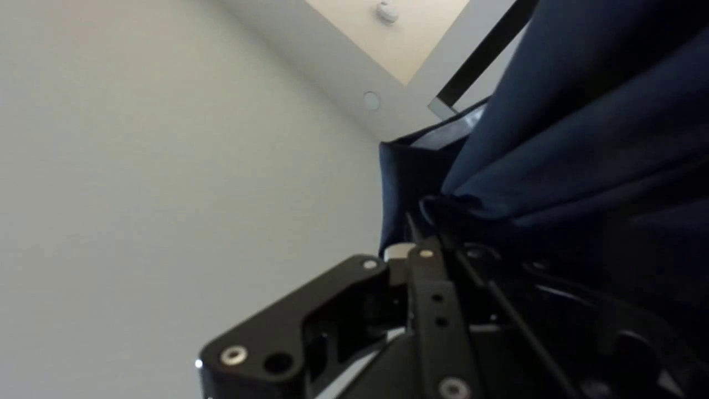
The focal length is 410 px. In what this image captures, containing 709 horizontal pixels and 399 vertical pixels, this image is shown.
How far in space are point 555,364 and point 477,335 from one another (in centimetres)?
2.2

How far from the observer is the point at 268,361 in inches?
3.41

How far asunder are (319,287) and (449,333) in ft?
0.130

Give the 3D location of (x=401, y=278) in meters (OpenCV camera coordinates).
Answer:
(0.014, 0.024, 0.127)

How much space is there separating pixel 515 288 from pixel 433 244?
4.2 centimetres

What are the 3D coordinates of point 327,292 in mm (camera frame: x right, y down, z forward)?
(-8, 25, 110)

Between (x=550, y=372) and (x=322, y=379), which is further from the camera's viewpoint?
(x=322, y=379)

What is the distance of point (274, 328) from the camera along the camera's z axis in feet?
0.311

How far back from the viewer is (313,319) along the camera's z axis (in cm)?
10.0

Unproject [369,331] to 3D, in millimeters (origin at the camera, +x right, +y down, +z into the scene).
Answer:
(4, 40, 123)

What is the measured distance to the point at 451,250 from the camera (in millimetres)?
139

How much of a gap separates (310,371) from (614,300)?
0.080 metres

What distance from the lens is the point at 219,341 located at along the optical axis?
0.091 m

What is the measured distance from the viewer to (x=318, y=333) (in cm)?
10.1

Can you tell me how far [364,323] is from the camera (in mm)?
123

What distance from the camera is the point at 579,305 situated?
0.110 m

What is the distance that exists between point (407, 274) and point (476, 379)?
2.00 inches

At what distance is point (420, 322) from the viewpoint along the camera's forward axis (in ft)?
0.295

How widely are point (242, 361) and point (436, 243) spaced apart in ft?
0.268
